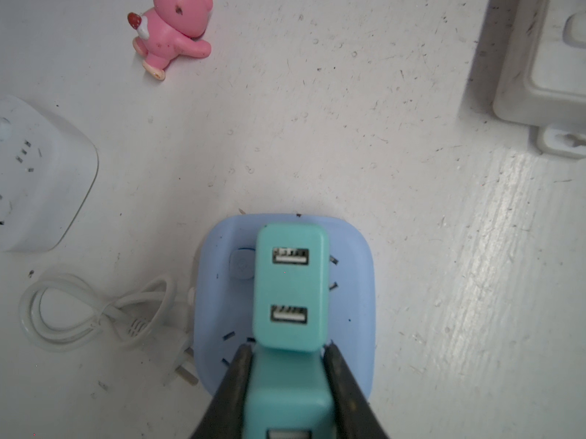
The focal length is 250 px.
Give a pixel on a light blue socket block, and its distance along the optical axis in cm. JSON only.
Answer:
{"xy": [352, 304], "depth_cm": 12.4}

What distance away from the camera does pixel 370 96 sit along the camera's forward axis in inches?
6.31

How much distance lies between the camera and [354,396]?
0.226ft

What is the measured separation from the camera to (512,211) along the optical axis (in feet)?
0.461

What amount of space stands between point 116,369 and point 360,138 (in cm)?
23.1

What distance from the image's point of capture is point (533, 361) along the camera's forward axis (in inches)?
5.27

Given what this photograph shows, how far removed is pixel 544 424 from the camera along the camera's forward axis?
131 millimetres

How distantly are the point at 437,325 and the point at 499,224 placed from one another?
0.063 metres

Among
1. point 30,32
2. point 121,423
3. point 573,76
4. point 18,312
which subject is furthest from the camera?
point 30,32

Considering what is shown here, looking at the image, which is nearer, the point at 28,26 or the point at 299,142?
the point at 299,142

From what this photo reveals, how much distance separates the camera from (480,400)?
0.449 feet

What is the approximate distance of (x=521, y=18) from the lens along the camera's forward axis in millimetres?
135

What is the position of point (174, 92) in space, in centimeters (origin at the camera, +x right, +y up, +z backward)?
(-9.3, 9.3, -18.9)

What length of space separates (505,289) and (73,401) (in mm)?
299

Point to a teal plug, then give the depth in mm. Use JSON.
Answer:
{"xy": [287, 383], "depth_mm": 71}

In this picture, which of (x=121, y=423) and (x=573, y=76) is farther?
(x=121, y=423)

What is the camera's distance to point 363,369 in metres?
0.121

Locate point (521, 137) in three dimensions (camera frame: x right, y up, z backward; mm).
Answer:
(130, 44, -142)
